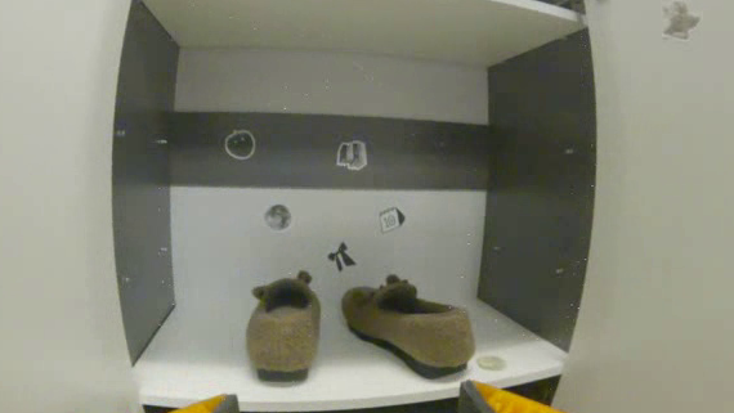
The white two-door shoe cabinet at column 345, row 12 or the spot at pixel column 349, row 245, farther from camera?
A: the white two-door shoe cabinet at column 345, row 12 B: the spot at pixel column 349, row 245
B: the spot at pixel column 349, row 245
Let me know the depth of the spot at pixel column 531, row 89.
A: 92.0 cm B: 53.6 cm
B: 53.6 cm
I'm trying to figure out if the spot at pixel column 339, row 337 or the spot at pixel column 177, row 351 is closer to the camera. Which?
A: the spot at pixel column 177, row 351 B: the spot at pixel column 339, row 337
A: the spot at pixel column 177, row 351
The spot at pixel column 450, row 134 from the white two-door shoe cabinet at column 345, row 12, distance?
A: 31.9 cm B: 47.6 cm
A: 31.9 cm
